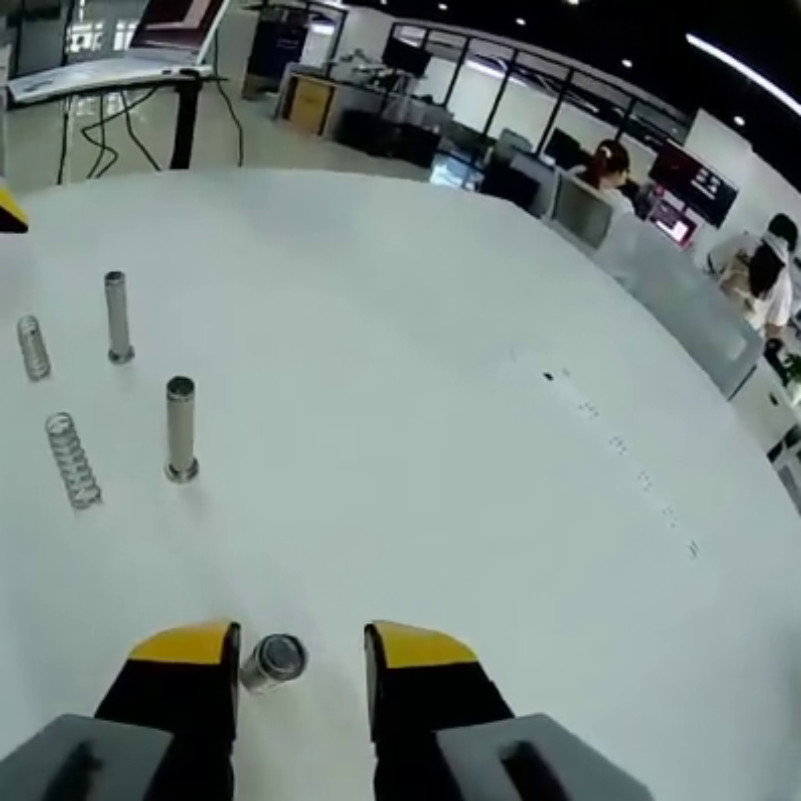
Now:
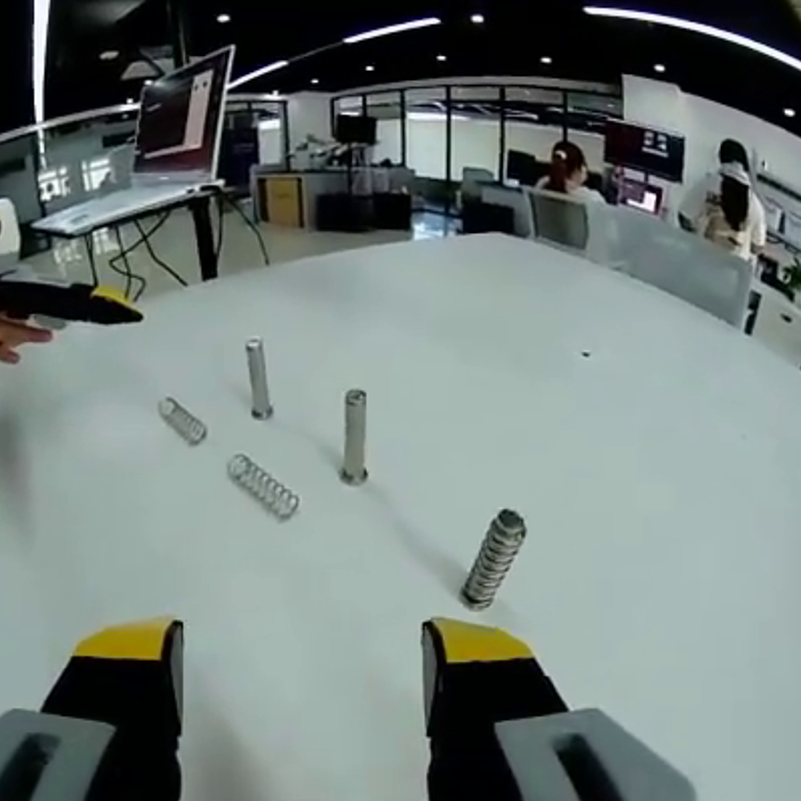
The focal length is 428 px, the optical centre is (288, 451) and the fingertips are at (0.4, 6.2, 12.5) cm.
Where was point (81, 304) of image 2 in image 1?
out of view
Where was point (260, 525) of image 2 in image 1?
[57, 507]
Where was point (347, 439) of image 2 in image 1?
[171, 433]
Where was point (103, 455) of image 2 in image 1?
out of view
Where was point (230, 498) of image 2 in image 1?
[43, 462]
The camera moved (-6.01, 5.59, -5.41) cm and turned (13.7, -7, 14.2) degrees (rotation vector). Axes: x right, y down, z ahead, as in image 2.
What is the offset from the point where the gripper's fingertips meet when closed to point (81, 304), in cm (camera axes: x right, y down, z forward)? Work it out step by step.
Same point in image 1: out of view, so can't triangulate
Estimated depth ≈ 26.9 cm
Right of the camera ≈ -14.9 cm
Down from the camera ≈ -10.6 cm
From the fingertips = (right, down, depth) - fingertips = (-14.9, -10.6, 26.9) - (0.4, 6.2, 12.5) = (-15.3, -16.8, 14.4) cm
Is that point where the fingertips would close? no
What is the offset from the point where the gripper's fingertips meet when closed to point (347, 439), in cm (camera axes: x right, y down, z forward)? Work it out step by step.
Same point in image 1: (171, 433)
Lens distortion: small
Without the rotation = (171, 433) rotated by (-13.7, 7, -14.2) degrees = (235, 558)
Parallax in y = 558 - 439 = 119 px
Pixels from centre = 558 - 451 = 107 px
Depth = (focal length × move down - pixels from centre × move ahead) / parallax = (428 × 5.59 - 107 × (-5.41)) / 119 = (2392.52 - (-578.87)) / 119 = 2971.39 / 119 = 25.0 cm
Right of the camera = (x - centre x) × depth / focal length = (347 - 288) × 25.0 / 428 = 3.4 cm
Down from the camera = (y - centre y) × depth / focal length = (439 - 451) × 25.0 / 428 = -0.7 cm
From the fingertips = (right, down, depth) - fingertips = (3.4, -0.7, 25.0) - (0.4, 6.2, 12.5) = (3.0, -6.9, 12.5) cm
Is that point where the fingertips would close? no
